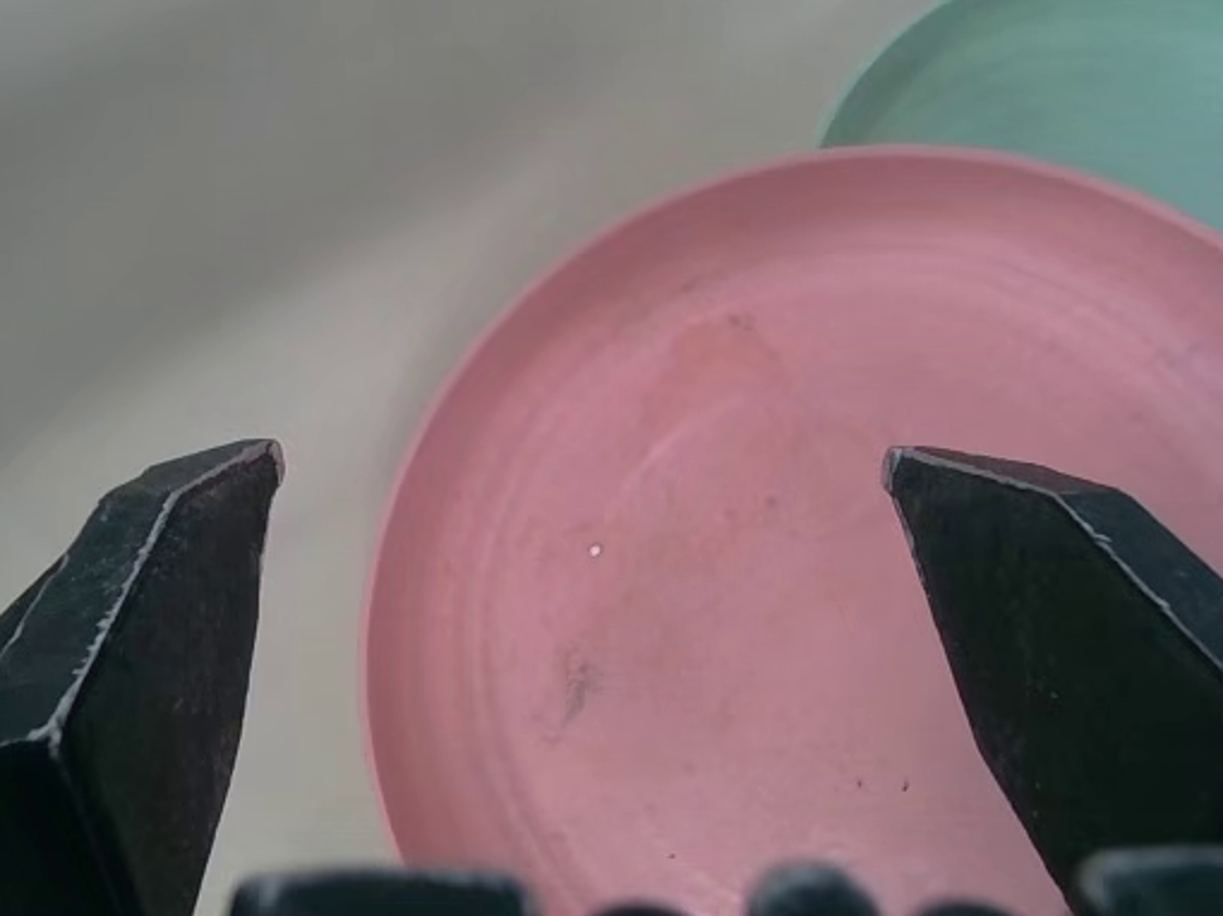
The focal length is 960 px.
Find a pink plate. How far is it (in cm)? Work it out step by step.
Pixel: (658, 675)
Opposite edges: (824, 155), (835, 860)
Apparent size = sqrt((835 - 824)**2 + (860 - 155)**2) = 705 px
Physical size ~ 14.8 cm
Depth = focal length * physical size / apparent size = 960 * 14.8 / 705 = 20.2 cm
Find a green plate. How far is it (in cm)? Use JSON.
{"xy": [1128, 68], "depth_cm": 24.3}
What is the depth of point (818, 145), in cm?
22.5
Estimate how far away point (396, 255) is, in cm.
22.8
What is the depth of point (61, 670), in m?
0.061
